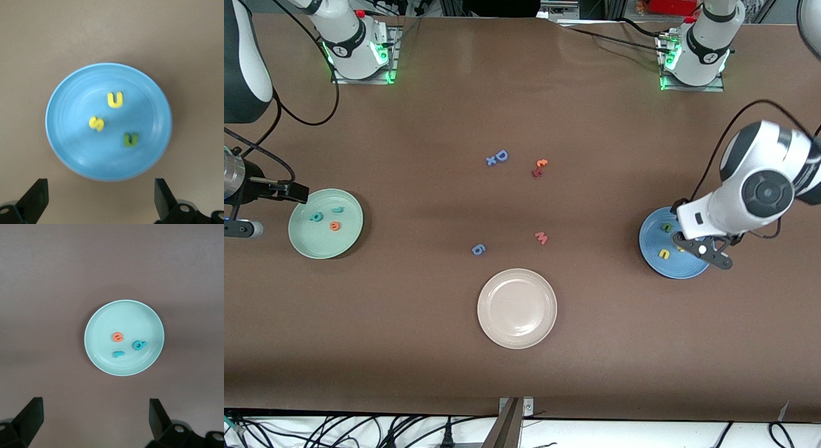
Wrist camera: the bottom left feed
how much up/down does the arm need to go, in the tool frame, to face the green plate @ (99, 329) straight on
Use a full sentence. Answer: In the tool frame, the up-or-down offset from the tool line to the green plate @ (99, 329) is 4.5 cm up.
From this vantage point, how far off is the green plate @ (99, 329)? Use a full sentence. Answer: The green plate @ (99, 329) appears at a camera distance of 45.3 cm.
